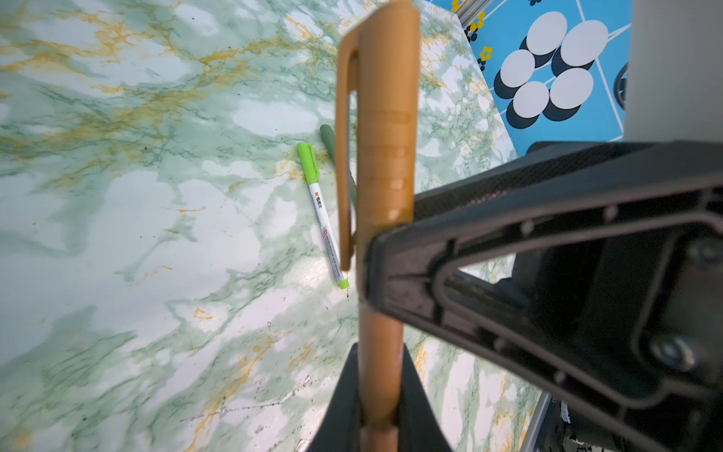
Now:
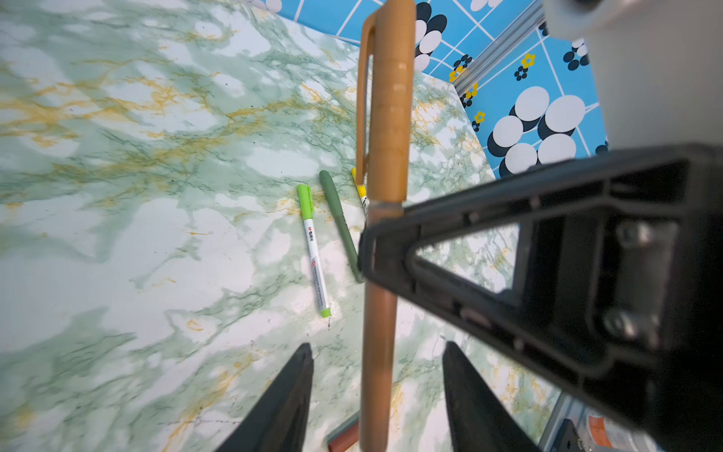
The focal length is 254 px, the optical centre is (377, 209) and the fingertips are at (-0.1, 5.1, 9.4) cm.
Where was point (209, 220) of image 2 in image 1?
[199, 194]
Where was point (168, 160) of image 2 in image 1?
[135, 122]
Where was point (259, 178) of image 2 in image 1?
[251, 138]
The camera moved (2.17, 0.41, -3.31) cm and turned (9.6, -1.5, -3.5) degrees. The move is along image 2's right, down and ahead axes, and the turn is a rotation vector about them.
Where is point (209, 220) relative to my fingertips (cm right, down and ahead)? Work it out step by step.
Match in image 1: (199, 194)
Lens distortion: small
Without the rotation = (199, 194) rotated by (-9.6, 1.5, 3.5) degrees = (209, 226)
Shift in y = 226 - 220 = 6 px, too small to triangulate
Depth by eye: about 23.4 cm
Right of the camera = (x - centre x) * depth / focal length = (209 - 377) * 23.4 / 254 = -15.5 cm
Down from the camera = (y - centre y) * depth / focal length = (220 - 209) * 23.4 / 254 = 1.0 cm
Offset = (right, down, depth) - fingertips = (-15.5, 1.0, 23.4) - (-0.1, 5.1, 9.4) = (-15.4, -4.1, 14.0) cm
Between the fingers? no
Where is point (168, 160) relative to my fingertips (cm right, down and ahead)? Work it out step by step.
Match in image 1: (135, 122)
Lens distortion: small
Without the rotation = (135, 122) rotated by (-9.6, 1.5, 3.5) degrees = (162, 156)
Shift in x = 162 - 168 = -6 px, too small to triangulate
Depth by eye: about 23.1 cm
Right of the camera: about -19.2 cm
Down from the camera: about -4.2 cm
Offset = (right, down, depth) - fingertips = (-19.2, -4.2, 23.1) - (-0.1, 5.1, 9.4) = (-19.1, -9.3, 13.7) cm
Between the fingers? no
